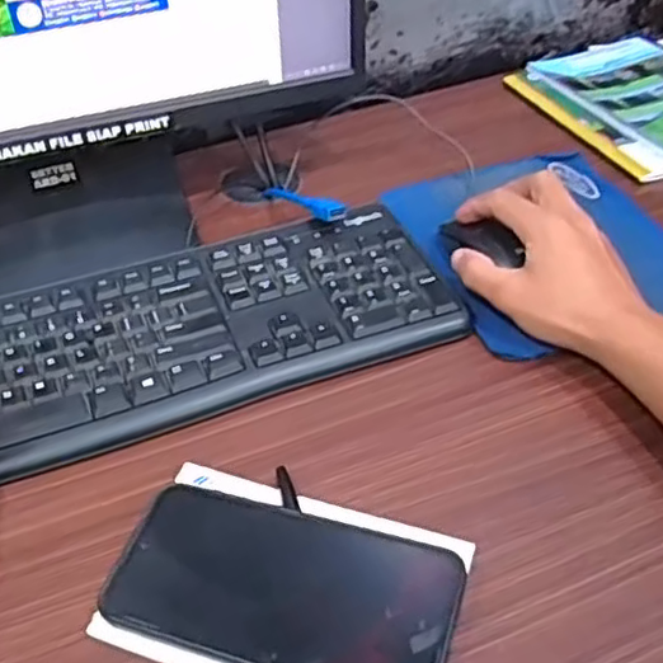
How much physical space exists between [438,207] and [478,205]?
0.08m

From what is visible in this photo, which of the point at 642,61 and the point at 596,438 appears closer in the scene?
the point at 596,438

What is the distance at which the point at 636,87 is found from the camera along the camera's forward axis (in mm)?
741

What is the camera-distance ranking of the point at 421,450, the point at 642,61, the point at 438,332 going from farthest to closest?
1. the point at 642,61
2. the point at 438,332
3. the point at 421,450

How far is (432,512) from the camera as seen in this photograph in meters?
0.41

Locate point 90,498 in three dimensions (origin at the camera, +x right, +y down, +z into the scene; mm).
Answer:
(-135, 93, 422)

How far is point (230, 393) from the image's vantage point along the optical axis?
0.47 metres

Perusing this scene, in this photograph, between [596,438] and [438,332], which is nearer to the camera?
[596,438]

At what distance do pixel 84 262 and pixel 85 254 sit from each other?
0.01 meters

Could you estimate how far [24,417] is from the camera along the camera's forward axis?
0.45m

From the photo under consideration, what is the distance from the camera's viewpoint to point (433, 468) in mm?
429

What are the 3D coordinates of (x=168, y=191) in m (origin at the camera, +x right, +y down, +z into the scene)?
(-0.139, -0.116, 0.651)

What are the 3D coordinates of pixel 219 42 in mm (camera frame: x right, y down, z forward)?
(-83, -206, 563)

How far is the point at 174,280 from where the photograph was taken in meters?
0.54

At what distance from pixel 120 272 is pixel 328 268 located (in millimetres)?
146

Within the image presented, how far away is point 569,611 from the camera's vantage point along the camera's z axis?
14.62 inches

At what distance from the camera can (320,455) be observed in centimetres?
43.8

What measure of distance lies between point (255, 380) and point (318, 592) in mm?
151

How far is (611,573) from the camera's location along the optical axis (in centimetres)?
38.5

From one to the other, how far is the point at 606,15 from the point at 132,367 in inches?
26.44

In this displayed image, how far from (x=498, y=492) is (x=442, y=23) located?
532 millimetres

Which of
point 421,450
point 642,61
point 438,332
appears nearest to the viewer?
point 421,450
